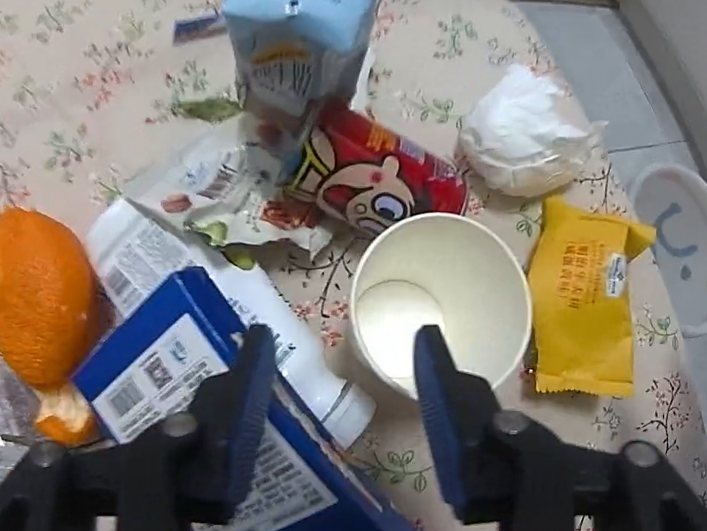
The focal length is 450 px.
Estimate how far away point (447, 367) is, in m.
0.099
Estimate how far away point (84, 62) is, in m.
0.267
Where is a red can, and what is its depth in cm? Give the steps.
Location: (380, 183)
Edges: (358, 230), (402, 138)
Apparent span = sqrt((402 - 358)^2 + (230 - 138)^2) = 102 px
Real span ≈ 4.8 cm
Depth = focal length * real span / apparent span = 450 * 4.8 / 102 = 21.2 cm
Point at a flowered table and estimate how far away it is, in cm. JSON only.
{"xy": [15, 58], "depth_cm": 26.1}
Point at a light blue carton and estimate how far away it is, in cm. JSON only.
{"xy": [300, 39], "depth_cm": 14.6}
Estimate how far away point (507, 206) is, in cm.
26.3
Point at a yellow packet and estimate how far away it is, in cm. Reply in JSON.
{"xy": [583, 303], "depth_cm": 21.0}
